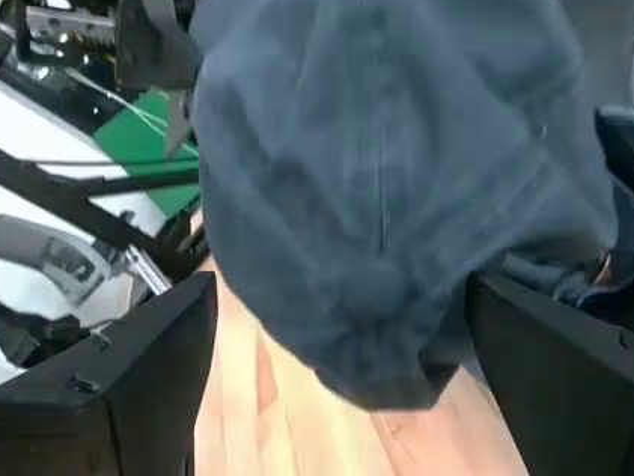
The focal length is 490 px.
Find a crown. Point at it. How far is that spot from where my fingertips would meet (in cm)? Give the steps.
Where the fingertips would meet: at (352, 290), depth ≈ 10.9 cm
Crown: at (386, 192), depth ≈ 11.3 cm
Forward = object depth − fingertip depth = 11.3 − 10.9 = 0.4 cm
Right of the fingertips ≈ 0.8 cm
Down from the fingertips ≈ -2.2 cm
Total distance = √(forward² + right² + down²) = √(0.4² + 0.8² + (-2.2)²) = 2.4 cm
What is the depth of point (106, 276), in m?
2.994
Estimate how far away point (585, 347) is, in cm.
6.9
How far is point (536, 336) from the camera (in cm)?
8.0
